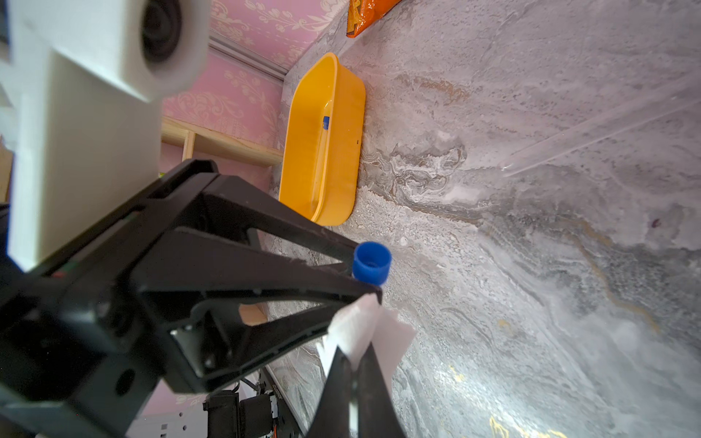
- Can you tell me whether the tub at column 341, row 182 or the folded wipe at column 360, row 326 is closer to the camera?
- the folded wipe
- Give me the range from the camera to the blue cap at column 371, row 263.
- around 103 mm
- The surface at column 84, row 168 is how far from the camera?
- around 72 mm
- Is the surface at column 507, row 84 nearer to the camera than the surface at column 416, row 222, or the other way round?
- the surface at column 507, row 84
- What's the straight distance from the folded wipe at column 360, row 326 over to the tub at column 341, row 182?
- around 271 mm
